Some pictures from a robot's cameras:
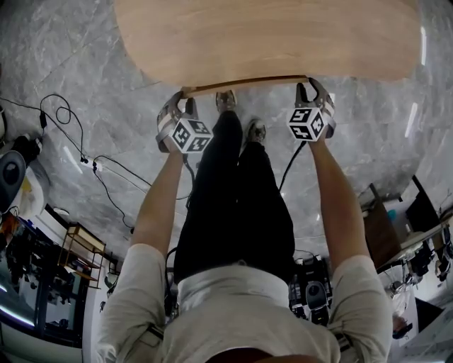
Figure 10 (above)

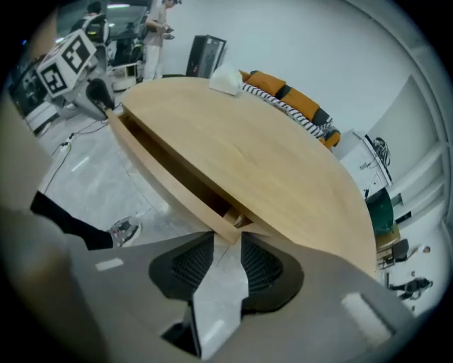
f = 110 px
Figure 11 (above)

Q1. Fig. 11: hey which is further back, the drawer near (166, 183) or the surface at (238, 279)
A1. the surface at (238, 279)

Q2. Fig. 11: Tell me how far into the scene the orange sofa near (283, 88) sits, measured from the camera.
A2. roughly 121.3 cm

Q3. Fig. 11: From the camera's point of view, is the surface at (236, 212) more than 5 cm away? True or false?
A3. true

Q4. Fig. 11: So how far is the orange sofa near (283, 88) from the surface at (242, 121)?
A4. roughly 182.3 cm

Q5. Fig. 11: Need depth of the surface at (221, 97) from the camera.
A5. roughly 24.6 cm

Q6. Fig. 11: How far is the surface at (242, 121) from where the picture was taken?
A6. roughly 18.4 cm

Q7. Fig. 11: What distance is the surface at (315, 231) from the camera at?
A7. roughly 9.8 cm

